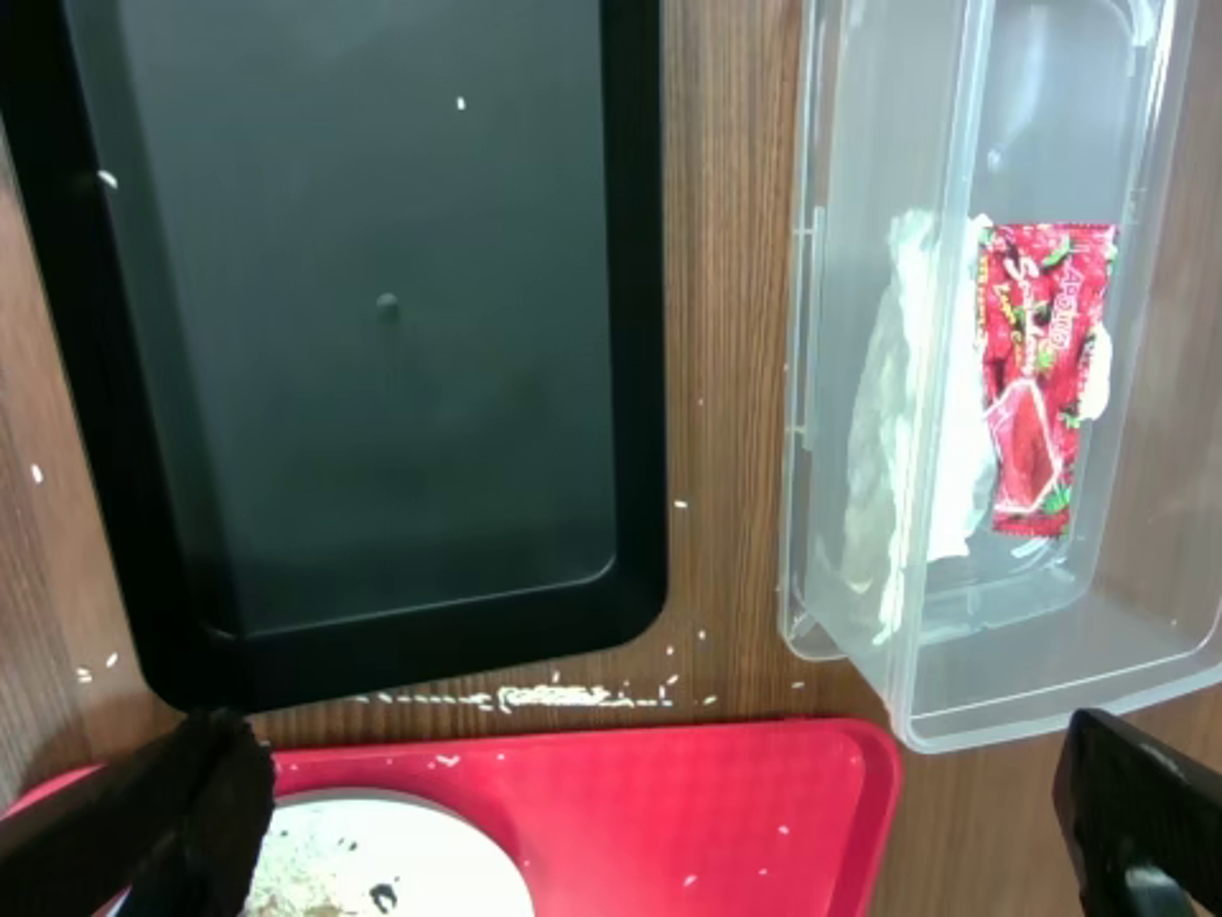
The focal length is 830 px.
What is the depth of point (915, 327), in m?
0.277
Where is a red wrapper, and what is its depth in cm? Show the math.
Pixel: (1045, 258)
Edge pixels: (1046, 225), (1046, 536)
Size in pixels = 536 - 225 = 311 px
True size ≈ 12.9 cm
Distance = focal length · true size / size in pixels = 830 · 12.9 / 311 = 34.4 cm
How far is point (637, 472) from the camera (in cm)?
35.0
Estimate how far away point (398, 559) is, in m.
0.327
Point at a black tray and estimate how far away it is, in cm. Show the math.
Pixel: (347, 243)
Edge pixels: (63, 355), (664, 349)
Size in pixels = √((664 - 63)² + (355 - 349)²) = 601 px
True size ≈ 20.6 cm
Distance = focal length · true size / size in pixels = 830 · 20.6 / 601 = 28.4 cm
